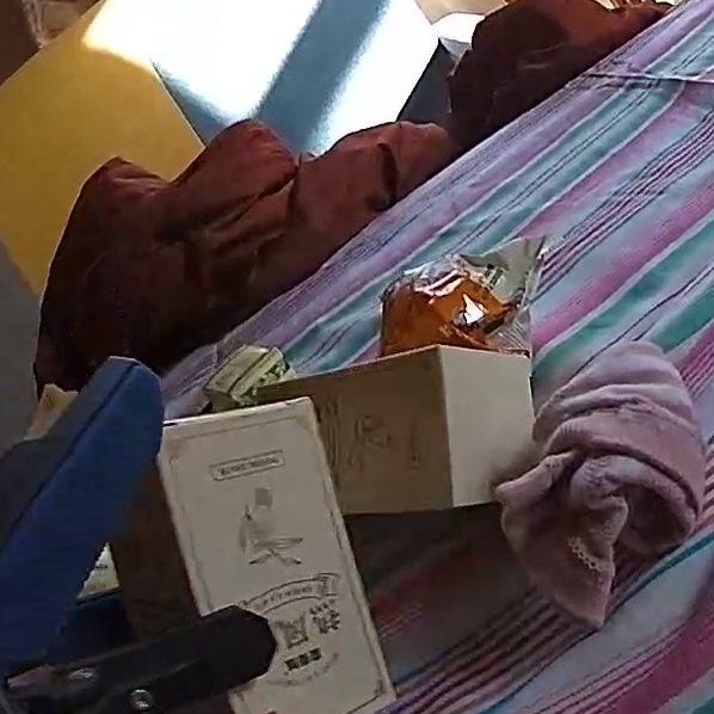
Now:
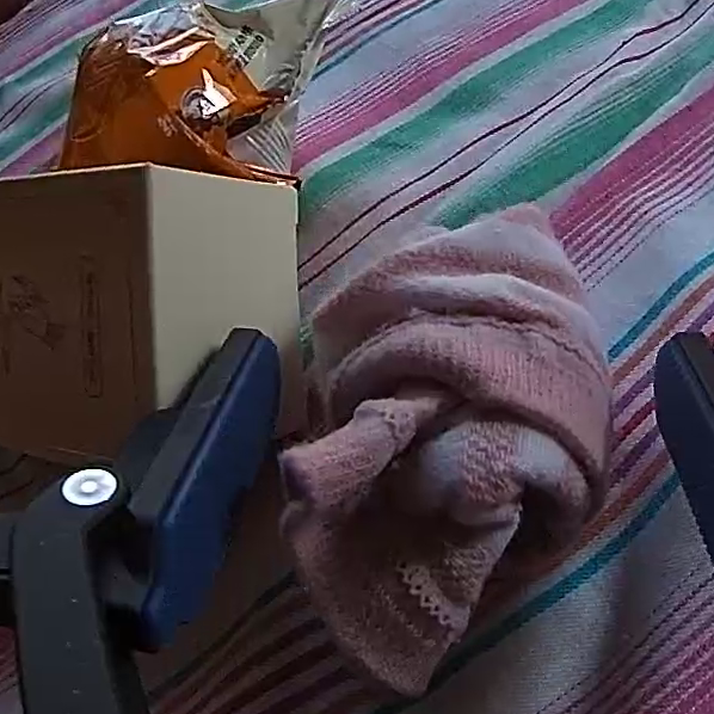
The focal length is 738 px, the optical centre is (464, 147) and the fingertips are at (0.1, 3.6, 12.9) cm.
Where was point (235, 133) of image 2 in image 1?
[489, 331]
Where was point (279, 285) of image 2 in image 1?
[521, 413]
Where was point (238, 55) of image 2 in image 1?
[486, 283]
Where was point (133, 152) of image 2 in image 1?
[427, 342]
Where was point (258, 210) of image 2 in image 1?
[507, 367]
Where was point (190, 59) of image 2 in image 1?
[455, 290]
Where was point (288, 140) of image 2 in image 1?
[525, 332]
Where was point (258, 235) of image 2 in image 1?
[507, 381]
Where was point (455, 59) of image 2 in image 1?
[636, 260]
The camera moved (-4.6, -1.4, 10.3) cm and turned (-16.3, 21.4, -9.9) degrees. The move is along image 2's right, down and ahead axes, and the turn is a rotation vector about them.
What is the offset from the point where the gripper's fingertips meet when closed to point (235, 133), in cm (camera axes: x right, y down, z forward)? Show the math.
Match in image 1: (489, 331)
Lens distortion: too large to triangulate
Depth by eye ≈ 16.3 cm
Right of the camera = (x - centre x) · depth / focal length = (235 - 464) · 16.3 / 738 = -5.1 cm
Down from the camera = (y - centre y) · depth / focal length = (133 - 147) · 16.3 / 738 = -0.3 cm
Offset = (right, down, depth) - fingertips = (-5.1, -0.3, 16.3) - (0.1, 3.6, 12.9) = (-5.2, -3.9, 3.4) cm
Between the fingers? no
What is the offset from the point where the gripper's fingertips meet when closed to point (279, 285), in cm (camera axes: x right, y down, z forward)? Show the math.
Match in image 1: (521, 413)
Lens distortion: too large to triangulate
Depth by eye ≈ 14.1 cm
Right of the camera ≈ -3.7 cm
Down from the camera ≈ 2.7 cm
Offset = (right, down, depth) - fingertips = (-3.7, 2.7, 14.1) - (0.1, 3.6, 12.9) = (-3.8, -0.9, 1.2) cm
Between the fingers? maybe
